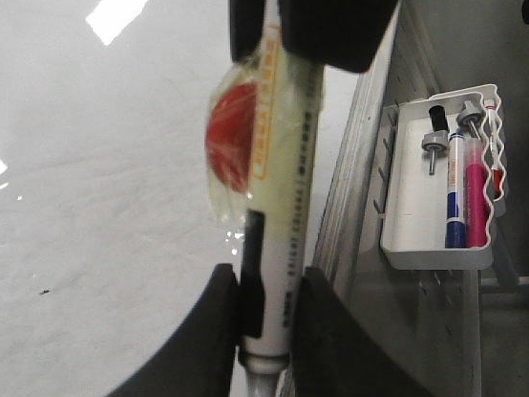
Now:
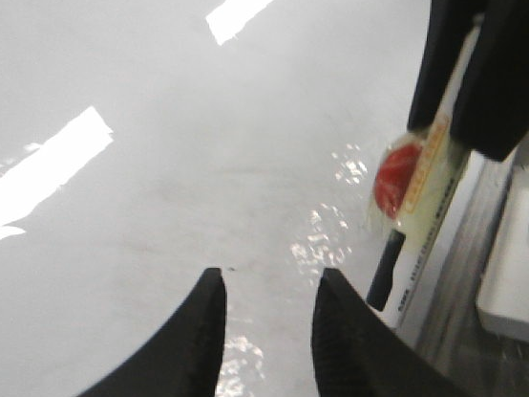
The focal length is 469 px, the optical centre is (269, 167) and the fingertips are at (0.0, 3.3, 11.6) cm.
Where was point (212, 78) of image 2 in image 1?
[11, 62]
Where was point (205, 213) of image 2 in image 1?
[4, 229]
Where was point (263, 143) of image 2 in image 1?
[83, 125]
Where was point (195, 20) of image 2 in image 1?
out of view
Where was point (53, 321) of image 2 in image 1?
out of view
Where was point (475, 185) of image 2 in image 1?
[346, 124]
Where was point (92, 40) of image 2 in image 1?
out of view
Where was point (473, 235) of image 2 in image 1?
[349, 176]
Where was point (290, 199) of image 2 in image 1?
[125, 185]
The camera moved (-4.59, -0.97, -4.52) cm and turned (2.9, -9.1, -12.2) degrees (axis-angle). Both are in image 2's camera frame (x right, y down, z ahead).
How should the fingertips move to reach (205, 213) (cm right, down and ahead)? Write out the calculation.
Same point in image 1: (4, 229)
Lens distortion: small
With the camera's turn undone = (4, 229) rotated by (-2.9, 9.1, 12.2) degrees = (85, 202)
Parallax in x = 85 - 205 = -120 px
Pixels from centre = 85 - 269 = -184 px
Depth = (focal length * move right - pixels from centre * move ahead) / parallax = (469 * (-4.59) - (-184) * (-4.52)) / (-120) = (-2152.71 - 831.68) / (-120) = -2984.39 / (-120) = 24.9 cm
Right of the camera = (x - centre x) * depth / focal length = (205 - 269) * 24.9 / 469 = -3.4 cm
Down from the camera = (y - centre y) * depth / focal length = (213 - 167) * 24.9 / 469 = 2.4 cm
From the fingertips = (right, down, depth) - fingertips = (-3.4, 2.4, 24.9) - (0.0, 3.3, 11.6) = (-3.4, -0.9, 13.3) cm
Is that point where the fingertips would close? no
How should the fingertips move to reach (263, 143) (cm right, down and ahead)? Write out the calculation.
Same point in image 1: (83, 125)
Lens distortion: small
With the camera's turn undone = (83, 125) rotated by (-2.9, 9.1, 12.2) degrees = (175, 121)
Parallax in x = 175 - 263 = -88 px
Pixels from centre = 175 - 269 = -94 px
Depth = (focal length * move right - pixels from centre * move ahead) / parallax = (469 * (-4.59) - (-94) * (-4.52)) / (-88) = (-2152.71 - 424.88) / (-88) = -2577.59 / (-88) = 29.3 cm
Right of the camera = (x - centre x) * depth / focal length = (263 - 269) * 29.3 / 469 = -0.4 cm
Down from the camera = (y - centre y) * depth / focal length = (143 - 167) * 29.3 / 469 = -1.5 cm
From the fingertips = (right, down, depth) - fingertips = (-0.4, -1.5, 29.3) - (0.0, 3.3, 11.6) = (-0.4, -4.8, 17.7) cm
Is that point where the fingertips would close? no
